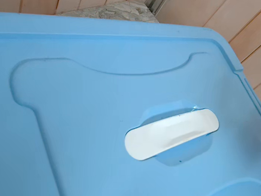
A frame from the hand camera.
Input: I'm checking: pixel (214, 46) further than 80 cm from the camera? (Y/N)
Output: N
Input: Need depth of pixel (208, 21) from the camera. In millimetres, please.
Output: roughly 601 mm
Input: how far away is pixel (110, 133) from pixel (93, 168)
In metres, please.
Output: roughly 0.028 m
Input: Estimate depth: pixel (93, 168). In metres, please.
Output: roughly 0.178 m
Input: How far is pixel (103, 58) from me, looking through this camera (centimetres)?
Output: roughly 23.1 cm
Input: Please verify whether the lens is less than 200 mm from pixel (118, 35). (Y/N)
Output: N
